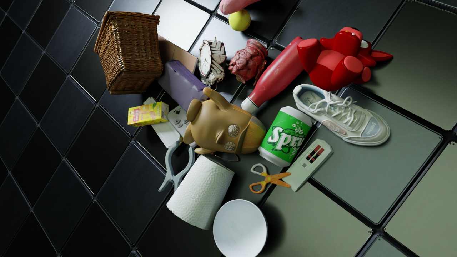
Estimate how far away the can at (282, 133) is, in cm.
81.5
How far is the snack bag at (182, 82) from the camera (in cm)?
99.1
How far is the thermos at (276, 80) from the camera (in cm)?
87.0
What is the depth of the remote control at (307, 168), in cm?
80.7
